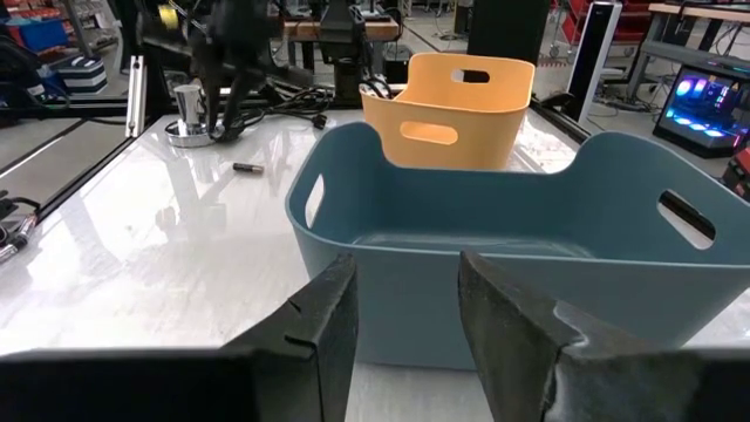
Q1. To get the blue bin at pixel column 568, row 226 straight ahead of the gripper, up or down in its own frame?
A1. Down

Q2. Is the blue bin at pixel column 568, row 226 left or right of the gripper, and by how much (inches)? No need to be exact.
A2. Right by 7 inches

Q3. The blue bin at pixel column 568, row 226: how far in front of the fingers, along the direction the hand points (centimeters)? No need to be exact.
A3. 23 centimeters

